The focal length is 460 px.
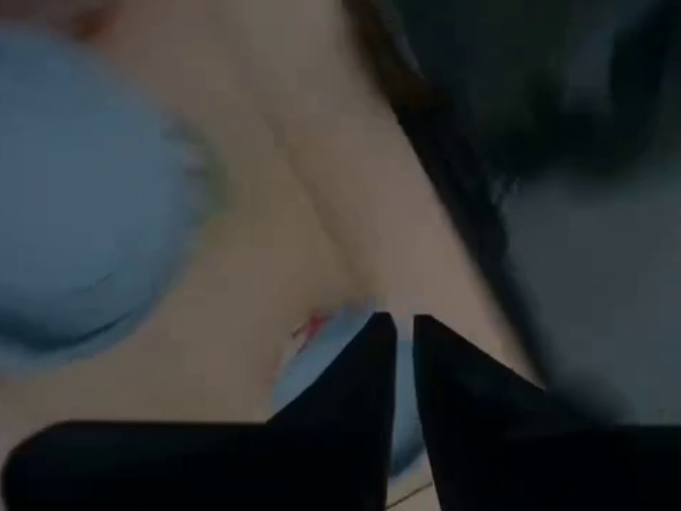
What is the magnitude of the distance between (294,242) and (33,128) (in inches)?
5.23

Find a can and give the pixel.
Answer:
(322, 354)

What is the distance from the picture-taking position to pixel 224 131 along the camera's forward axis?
0.686ft

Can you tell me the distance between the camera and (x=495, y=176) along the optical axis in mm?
224

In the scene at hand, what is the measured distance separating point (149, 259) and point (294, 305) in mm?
133

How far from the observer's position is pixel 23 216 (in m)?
0.099

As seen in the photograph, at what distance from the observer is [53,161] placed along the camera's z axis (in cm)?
9.8

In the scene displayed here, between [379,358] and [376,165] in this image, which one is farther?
[376,165]

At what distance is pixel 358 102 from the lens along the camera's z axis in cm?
21.2

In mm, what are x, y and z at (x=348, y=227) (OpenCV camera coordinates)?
(4, -13, 223)

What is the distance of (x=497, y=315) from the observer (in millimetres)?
240

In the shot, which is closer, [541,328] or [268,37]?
[268,37]

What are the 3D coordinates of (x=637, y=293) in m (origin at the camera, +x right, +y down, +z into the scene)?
(0.169, 0.021, 0.250)

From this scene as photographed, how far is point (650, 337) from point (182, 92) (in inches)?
11.11

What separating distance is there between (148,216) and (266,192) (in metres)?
0.120

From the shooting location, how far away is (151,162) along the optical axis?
0.096 metres

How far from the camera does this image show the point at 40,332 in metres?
0.097

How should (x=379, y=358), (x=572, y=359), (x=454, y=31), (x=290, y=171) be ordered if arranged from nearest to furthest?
(x=379, y=358) → (x=454, y=31) → (x=290, y=171) → (x=572, y=359)
